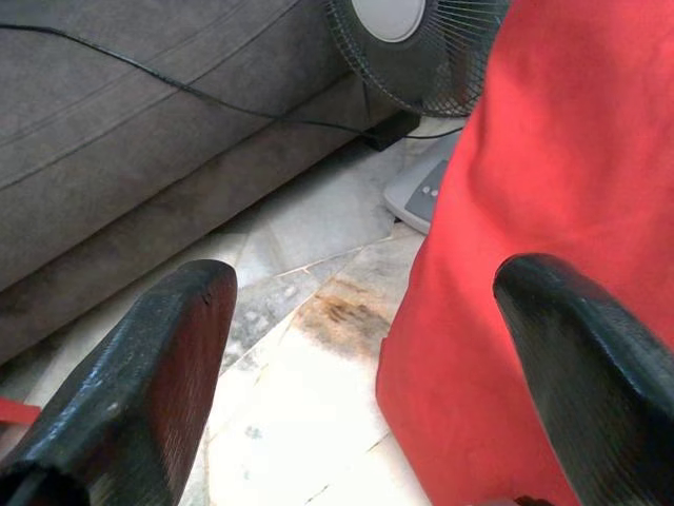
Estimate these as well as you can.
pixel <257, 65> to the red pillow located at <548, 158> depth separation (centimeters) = 29.0
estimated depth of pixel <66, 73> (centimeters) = 48.5
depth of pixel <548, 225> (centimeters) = 27.5
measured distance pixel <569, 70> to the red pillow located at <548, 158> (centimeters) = 5.4
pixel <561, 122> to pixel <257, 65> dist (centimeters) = 42.3
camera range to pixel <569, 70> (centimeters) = 26.4
